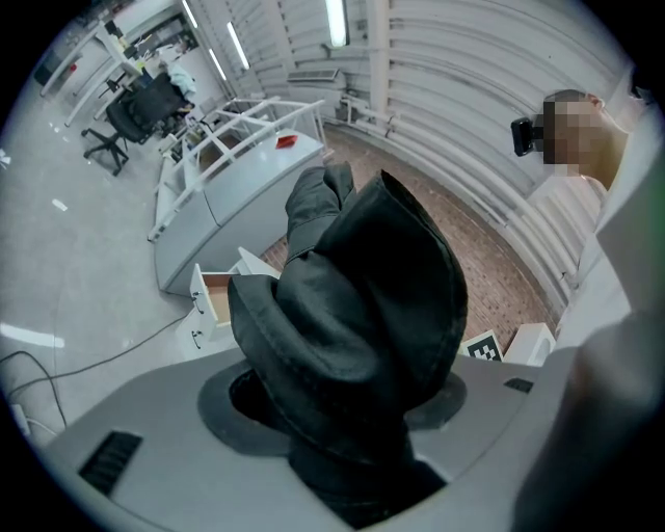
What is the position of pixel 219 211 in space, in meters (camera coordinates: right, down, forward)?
(-0.724, -0.329, 0.835)

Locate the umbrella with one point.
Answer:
(353,312)

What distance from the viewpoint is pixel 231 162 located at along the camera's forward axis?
1001 millimetres

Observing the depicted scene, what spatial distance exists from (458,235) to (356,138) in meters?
1.769

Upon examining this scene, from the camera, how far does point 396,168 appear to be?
1538 millimetres

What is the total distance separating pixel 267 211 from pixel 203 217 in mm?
445

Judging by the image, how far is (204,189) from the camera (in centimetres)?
94.0

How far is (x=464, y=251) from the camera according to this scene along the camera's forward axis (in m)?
1.164

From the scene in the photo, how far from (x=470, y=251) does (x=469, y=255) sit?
37mm

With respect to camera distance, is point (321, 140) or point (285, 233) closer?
point (285, 233)

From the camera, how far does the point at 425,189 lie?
1410 mm

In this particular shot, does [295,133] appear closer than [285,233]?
Yes

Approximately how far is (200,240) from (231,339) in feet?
2.058

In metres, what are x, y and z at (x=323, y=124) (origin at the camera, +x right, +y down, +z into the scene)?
(-0.177, -2.237, 2.024)

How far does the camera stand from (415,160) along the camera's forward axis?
1468 millimetres

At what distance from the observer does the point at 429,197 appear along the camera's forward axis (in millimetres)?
1373

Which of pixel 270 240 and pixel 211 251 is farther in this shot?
pixel 270 240

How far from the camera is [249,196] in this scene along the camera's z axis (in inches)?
33.22
